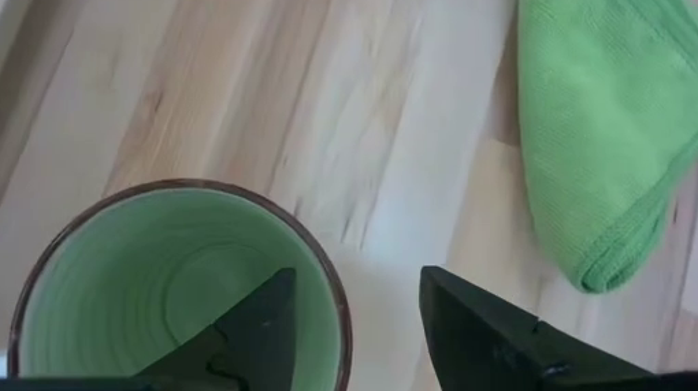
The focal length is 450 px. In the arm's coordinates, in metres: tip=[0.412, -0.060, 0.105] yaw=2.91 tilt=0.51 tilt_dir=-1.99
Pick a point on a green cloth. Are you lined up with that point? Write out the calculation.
Green cloth: at (630, 95)
Spot straight below the gripper: (313, 273)
Gap right in the picture: about 0.156 m
Gap up in the picture: about 0.089 m
Picture right, in the arm's axes = (cos(yaw), sin(yaw)) = (cos(2.91), sin(2.91)) = (-0.973, 0.230)
Picture up, in the arm's axes = (-sin(yaw), cos(yaw)) = (-0.230, -0.973)
Move = gap right * picture right + gap up * picture up = 0.156 * (-0.973, 0.230) + 0.089 * (-0.230, -0.973) = (-0.172, -0.051) m
Goal = tip + move = (0.412, -0.060) + (-0.172, -0.051) = (0.240, -0.111) m
Distance to move = sqrt((-0.172)^2 + (-0.051)^2) = 0.179 m
Lined up (within 0.02 m)? 0.179 >= 0.02, so no
